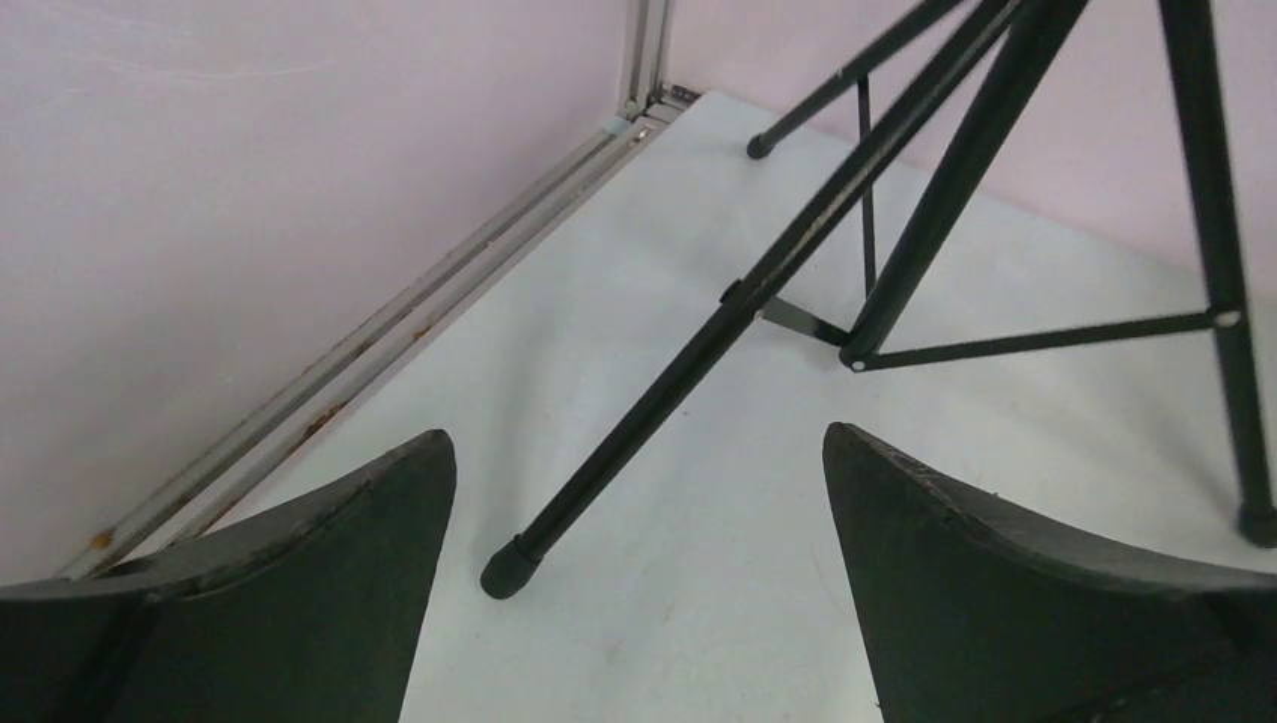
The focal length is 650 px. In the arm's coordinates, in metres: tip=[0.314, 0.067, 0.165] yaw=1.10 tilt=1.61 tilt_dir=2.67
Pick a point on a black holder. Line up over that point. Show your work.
Black holder: pixel (1194, 64)
Spot straight below the gripper: (592, 659)
Error right in the image ≈ 0.185 m
Error up in the image ≈ 0.133 m
Image right, in the arm's axes = (cos(yaw), sin(yaw)) = (cos(1.10), sin(1.10)) = (0.454, 0.891)
Image up, in the arm's axes = (-sin(yaw), cos(yaw)) = (-0.891, 0.454)
Move = error right × image right + error up × image up = 0.185 × (0.454, 0.891) + 0.133 × (-0.891, 0.454) = (-0.035, 0.225) m
Target = tip + move = (0.314, 0.067) + (-0.035, 0.225) = (0.279, 0.292) m
Distance to move = √((-0.035)² + 0.225²) = 0.228 m
Lined up to begin with (within 0.02 m)? 0.228 ≥ 0.02, so no
